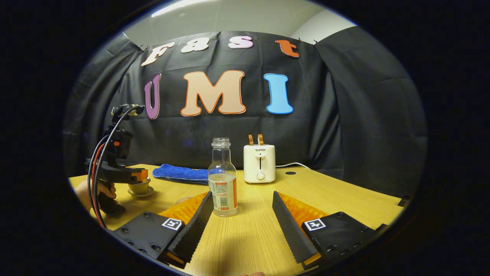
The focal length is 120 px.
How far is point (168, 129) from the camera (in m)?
0.654
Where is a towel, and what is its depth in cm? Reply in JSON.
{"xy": [170, 173], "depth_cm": 44.3}
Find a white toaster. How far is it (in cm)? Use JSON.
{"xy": [259, 154], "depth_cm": 45.5}
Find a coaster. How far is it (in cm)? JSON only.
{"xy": [150, 188], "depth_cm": 28.2}
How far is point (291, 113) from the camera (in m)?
0.684
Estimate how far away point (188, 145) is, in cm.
67.4
